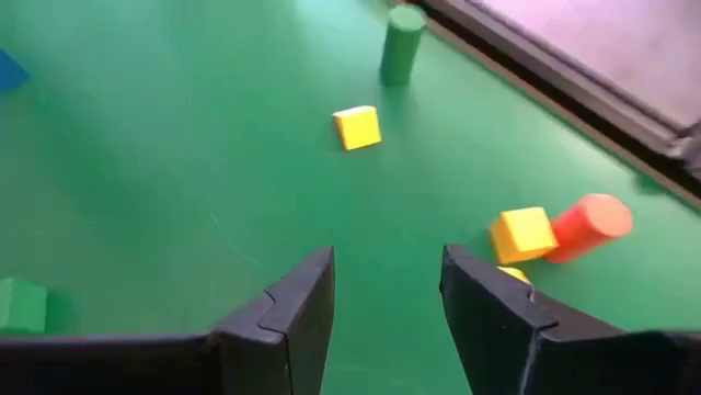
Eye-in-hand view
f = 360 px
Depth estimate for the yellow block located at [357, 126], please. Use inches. Close to 11.4 in.
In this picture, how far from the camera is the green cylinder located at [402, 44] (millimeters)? Roughly 293 mm from the viewpoint.
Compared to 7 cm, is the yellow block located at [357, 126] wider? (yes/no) no
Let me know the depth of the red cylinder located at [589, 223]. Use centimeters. Its depth is about 21.4 cm.
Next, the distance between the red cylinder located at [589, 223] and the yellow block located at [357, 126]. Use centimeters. I get 17.5 cm.
